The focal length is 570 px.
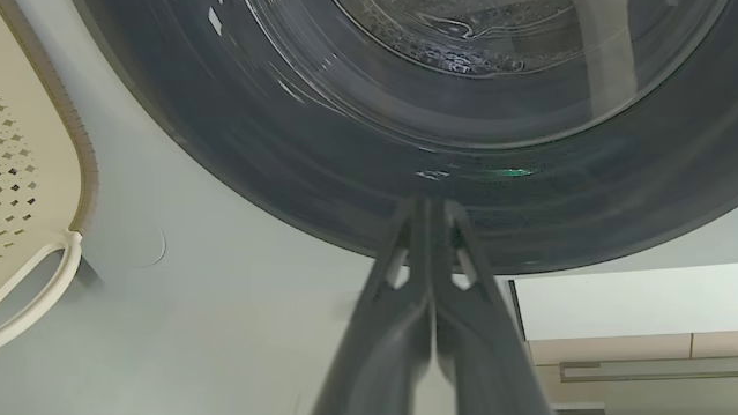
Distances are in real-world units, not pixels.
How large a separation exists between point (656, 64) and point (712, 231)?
0.141 m

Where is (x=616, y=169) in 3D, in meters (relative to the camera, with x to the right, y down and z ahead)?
(0.170, -0.025, 0.373)

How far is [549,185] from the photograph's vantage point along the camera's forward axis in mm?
389

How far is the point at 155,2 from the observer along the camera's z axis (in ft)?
1.130

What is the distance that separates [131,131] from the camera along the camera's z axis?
46.4 centimetres

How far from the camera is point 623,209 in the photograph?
0.367 m

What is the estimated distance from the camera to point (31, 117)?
1.374 feet

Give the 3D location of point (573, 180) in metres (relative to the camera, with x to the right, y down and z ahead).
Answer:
(0.143, -0.018, 0.383)

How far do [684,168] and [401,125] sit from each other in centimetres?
19.6

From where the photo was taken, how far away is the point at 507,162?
40.1cm

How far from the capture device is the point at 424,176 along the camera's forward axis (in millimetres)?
406

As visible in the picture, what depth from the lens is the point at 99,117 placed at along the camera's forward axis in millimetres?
463

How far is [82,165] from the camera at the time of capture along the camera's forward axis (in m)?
0.443

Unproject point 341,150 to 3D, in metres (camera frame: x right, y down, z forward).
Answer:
(-0.019, -0.041, 0.409)
